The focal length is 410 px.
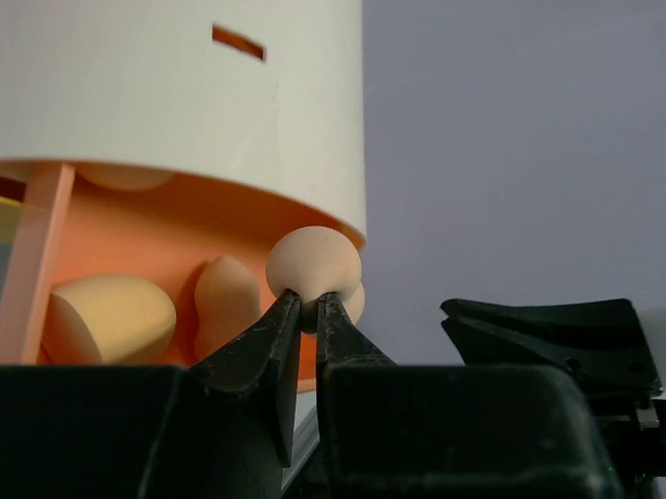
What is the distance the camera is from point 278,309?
0.12 metres

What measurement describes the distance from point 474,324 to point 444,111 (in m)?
0.44

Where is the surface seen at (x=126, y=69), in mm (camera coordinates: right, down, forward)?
(-67, -62, 135)

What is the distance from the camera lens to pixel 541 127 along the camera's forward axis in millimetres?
554

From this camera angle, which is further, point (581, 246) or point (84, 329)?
point (581, 246)

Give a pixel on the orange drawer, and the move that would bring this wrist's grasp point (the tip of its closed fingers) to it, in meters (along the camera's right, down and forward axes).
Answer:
(135,224), offset (-0.079, -0.030, 0.032)

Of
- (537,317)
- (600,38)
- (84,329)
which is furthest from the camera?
(600,38)

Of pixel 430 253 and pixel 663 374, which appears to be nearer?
pixel 663 374

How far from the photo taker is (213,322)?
19.1cm

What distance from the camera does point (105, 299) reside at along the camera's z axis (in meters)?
0.13

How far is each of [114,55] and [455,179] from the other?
0.56 metres

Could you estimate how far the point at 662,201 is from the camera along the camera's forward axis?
0.51 meters

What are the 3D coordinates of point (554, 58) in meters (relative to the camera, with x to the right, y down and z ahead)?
(0.298, -0.254, 0.526)

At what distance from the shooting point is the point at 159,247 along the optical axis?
0.632 ft

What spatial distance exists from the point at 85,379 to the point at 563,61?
2.109ft

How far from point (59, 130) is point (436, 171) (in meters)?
0.57

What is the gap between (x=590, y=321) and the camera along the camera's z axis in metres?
0.26

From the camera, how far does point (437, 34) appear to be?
0.58m
